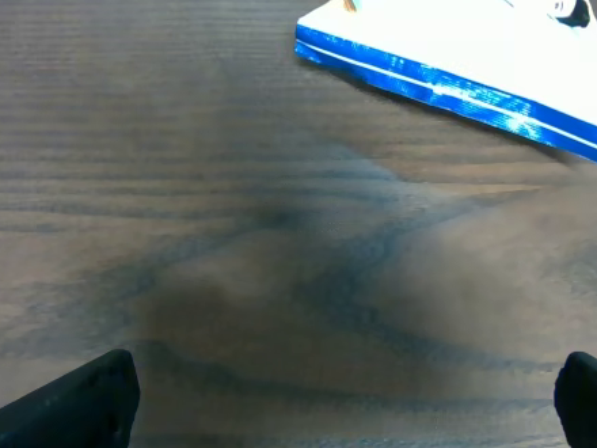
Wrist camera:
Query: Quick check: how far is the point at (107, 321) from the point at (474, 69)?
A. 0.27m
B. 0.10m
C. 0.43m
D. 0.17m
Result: D
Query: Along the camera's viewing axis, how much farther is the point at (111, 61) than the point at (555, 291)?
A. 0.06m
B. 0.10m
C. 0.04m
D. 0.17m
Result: C
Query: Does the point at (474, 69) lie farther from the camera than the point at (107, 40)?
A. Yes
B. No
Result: B
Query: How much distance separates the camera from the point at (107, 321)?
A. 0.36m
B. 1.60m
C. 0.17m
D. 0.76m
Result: C
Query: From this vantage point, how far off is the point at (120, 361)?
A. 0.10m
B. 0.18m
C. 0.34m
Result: A
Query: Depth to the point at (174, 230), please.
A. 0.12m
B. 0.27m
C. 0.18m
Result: C
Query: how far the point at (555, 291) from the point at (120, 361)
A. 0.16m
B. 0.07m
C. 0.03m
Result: A
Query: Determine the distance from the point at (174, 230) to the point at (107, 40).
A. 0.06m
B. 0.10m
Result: B
